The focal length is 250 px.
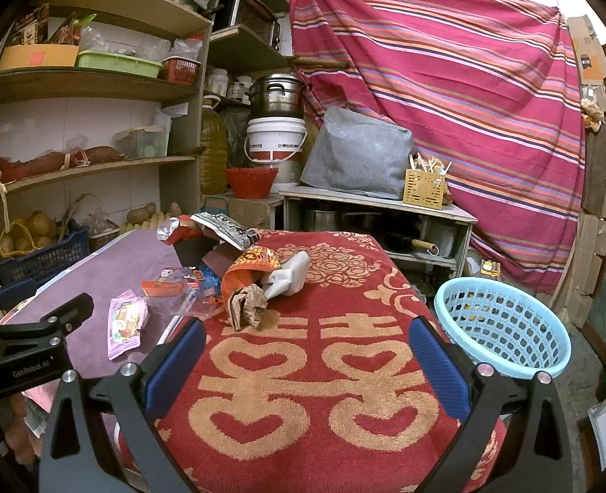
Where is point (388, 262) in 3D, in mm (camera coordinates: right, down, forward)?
(170, 31, 468)

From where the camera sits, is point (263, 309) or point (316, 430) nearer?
point (316, 430)

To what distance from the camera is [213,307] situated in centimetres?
30.2

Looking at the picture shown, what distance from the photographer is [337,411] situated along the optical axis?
0.170m

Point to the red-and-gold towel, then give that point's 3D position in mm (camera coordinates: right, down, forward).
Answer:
[305, 403], at (2, 132, 177)

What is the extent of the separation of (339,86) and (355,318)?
1.189 metres

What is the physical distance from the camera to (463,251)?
2.544ft

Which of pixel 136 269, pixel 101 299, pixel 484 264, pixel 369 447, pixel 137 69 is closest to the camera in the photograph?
pixel 369 447

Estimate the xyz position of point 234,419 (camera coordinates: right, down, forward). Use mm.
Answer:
(-55, 138, 156)

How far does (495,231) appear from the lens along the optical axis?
989mm

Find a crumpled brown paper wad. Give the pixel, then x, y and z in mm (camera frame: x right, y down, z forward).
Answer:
[249,303], at (-59, 62, 261)

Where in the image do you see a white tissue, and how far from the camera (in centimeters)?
(289,277), 30.0 centimeters

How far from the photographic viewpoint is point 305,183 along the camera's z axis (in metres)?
1.219

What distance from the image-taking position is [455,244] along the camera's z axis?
0.824 metres

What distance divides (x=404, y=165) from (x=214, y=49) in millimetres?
1014

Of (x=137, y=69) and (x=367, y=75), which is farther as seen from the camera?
(x=367, y=75)

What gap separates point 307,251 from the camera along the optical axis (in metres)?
0.516

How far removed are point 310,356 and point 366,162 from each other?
830 millimetres

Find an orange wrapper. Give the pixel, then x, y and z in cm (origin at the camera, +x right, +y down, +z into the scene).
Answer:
[249,271], at (-7.2, 3.4, 32.5)

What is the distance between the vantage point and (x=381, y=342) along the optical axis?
252 mm

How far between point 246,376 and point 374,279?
0.876 feet

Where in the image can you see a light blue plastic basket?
(545,367)
